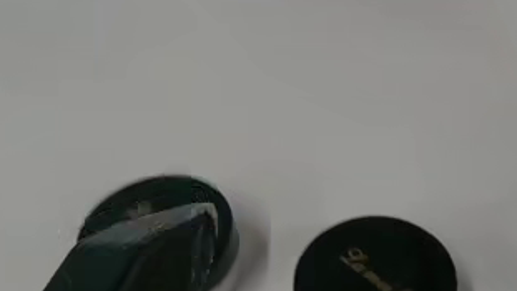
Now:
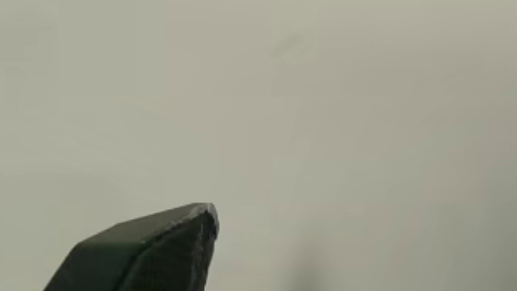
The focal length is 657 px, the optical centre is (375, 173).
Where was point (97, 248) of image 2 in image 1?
on the gripper
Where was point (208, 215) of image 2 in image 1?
on the gripper
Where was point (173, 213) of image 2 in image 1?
on the gripper
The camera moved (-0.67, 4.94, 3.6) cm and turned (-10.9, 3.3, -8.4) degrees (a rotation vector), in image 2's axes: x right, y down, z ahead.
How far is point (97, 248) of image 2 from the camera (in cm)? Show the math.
In image 1: it moves with the camera, so can't triangulate
Depth ≈ 7.4 cm
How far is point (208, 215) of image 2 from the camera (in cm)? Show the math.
In image 1: it moves with the camera, so can't triangulate
Depth ≈ 10.0 cm
